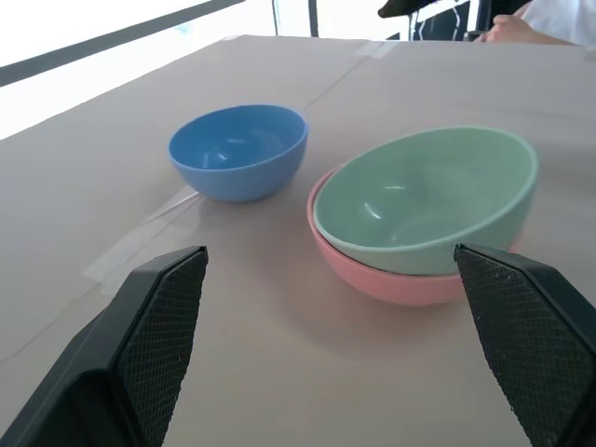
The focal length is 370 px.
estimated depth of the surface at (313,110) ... 19.2 inches
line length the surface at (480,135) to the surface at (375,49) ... 19.1 inches
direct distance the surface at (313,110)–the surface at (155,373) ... 18.1 inches
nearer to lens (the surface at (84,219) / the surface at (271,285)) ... the surface at (271,285)
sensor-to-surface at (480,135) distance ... 9.6 inches
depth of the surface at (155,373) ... 2.6 inches
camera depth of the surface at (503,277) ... 3.1 inches
